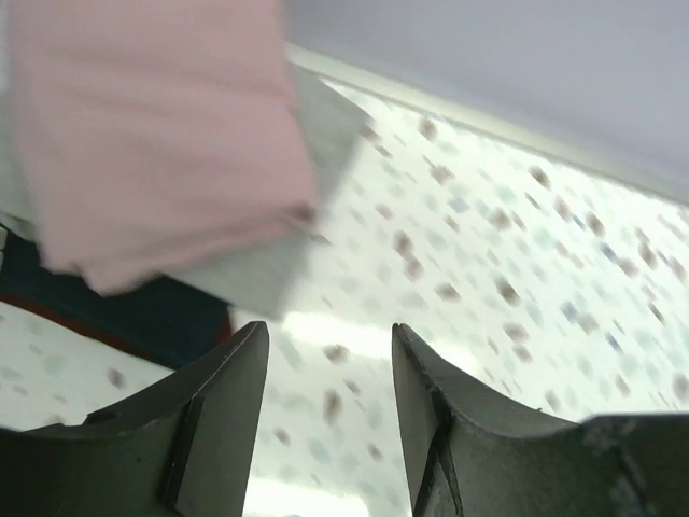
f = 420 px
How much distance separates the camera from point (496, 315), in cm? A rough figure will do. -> 39 centimetres
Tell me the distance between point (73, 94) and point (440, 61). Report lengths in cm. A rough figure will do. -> 30 centimetres
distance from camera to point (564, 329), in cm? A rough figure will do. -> 41 centimetres
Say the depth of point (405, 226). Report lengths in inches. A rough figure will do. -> 15 inches
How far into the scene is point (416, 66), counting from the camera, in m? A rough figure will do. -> 0.40 metres
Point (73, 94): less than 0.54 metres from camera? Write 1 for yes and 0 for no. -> 1
